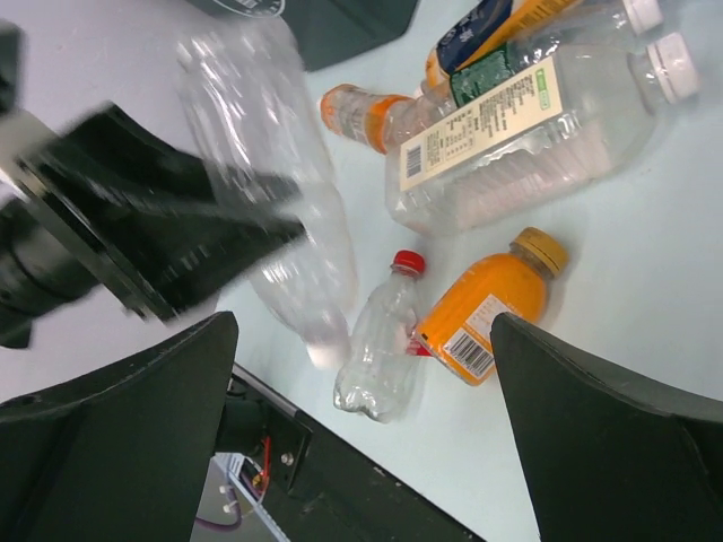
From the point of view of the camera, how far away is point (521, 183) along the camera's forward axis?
33.1 centimetres

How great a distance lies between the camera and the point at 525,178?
326mm

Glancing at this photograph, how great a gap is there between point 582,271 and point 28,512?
331mm

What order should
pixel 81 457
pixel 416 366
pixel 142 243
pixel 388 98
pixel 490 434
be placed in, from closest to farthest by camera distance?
pixel 81 457
pixel 142 243
pixel 490 434
pixel 416 366
pixel 388 98

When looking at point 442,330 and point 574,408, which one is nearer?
point 574,408

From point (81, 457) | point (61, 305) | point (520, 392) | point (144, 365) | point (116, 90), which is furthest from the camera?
point (116, 90)

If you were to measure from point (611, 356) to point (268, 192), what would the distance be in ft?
0.79

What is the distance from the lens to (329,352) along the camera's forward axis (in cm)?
29.3

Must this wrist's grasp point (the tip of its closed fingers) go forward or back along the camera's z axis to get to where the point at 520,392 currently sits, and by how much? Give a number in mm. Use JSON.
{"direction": "back", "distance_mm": 26}

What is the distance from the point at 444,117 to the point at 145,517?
33.8 centimetres

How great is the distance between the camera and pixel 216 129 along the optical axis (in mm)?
222

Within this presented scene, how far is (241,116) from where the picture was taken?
222 mm

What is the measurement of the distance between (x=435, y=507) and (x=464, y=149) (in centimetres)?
28.1

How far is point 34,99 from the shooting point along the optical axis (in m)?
0.61

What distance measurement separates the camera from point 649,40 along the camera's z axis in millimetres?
328

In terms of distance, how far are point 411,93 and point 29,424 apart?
53.9 cm

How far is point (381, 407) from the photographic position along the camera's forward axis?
14.69 inches

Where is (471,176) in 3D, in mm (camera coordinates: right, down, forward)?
(79, -73, 333)

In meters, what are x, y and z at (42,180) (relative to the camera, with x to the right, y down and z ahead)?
(-0.145, -0.042, 0.195)

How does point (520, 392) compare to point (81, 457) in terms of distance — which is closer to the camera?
point (81, 457)

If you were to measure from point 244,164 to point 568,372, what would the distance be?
186 mm

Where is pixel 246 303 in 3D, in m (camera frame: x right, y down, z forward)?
(-0.187, 0.046, 0.691)

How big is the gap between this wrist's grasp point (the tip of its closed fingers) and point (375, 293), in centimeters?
27.6

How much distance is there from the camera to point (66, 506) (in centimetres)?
6.9

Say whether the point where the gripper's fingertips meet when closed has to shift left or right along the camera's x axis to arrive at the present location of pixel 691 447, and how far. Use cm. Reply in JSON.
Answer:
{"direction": "right", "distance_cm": 4.4}

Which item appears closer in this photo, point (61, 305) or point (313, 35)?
point (61, 305)

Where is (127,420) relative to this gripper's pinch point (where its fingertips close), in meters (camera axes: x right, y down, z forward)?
(-0.045, 0.012, -0.065)
